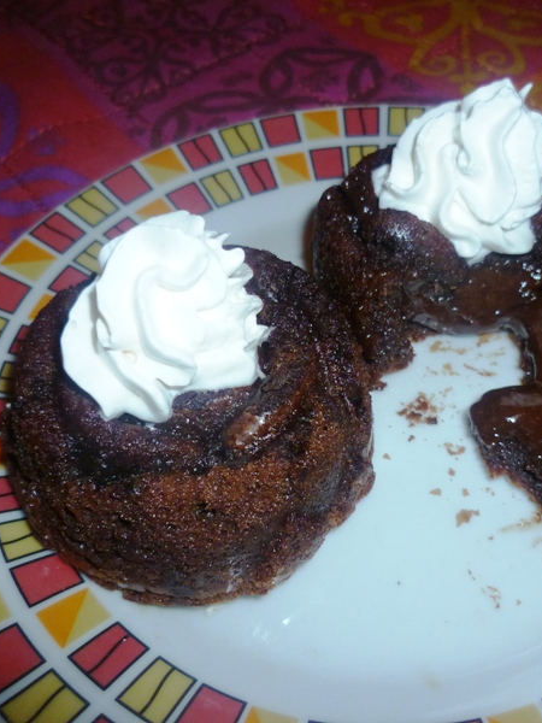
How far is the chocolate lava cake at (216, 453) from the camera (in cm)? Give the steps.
Endpoints: (2, 424), (373, 424)
Real size ~ 8.3 cm
Size in the image = 373 - 2 = 371 px
Focal length ~ 780 px
Distance = focal length * real size / size in the image = 780 * 8.3 / 371 = 17.5 cm
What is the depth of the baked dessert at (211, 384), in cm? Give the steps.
Endpoints: (187, 211), (187, 604)
Real size ~ 8.8 cm
Size in the image = 604 - 211 = 393 px
Distance = focal length * real size / size in the image = 780 * 8.8 / 393 = 17.5 cm
